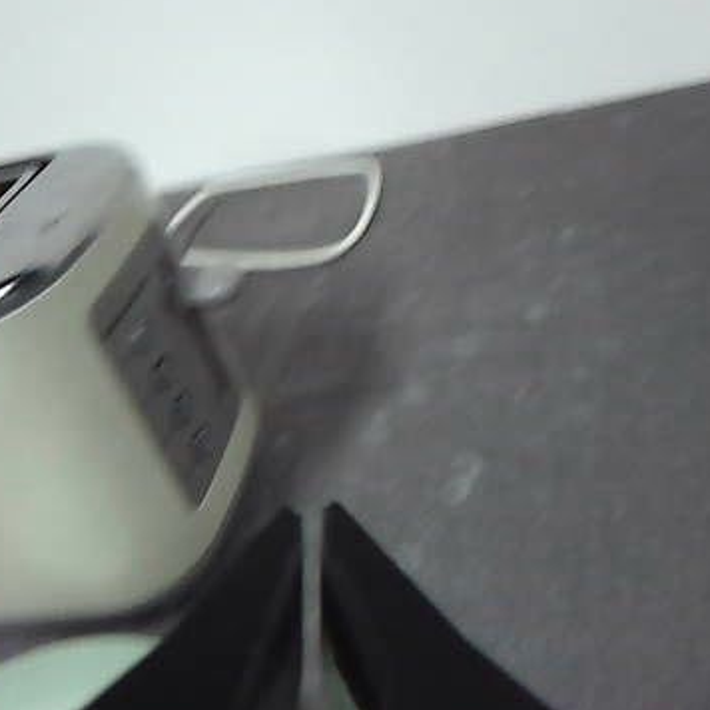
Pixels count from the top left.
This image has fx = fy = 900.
Q: The toaster gets reached by a sideways scan starting at the image centre if the scan goes which way, right or left?
A: left
Q: Taking x to grow rightward, would the offset dx = x_object - x_centre for the toaster be positive or negative?
A: negative
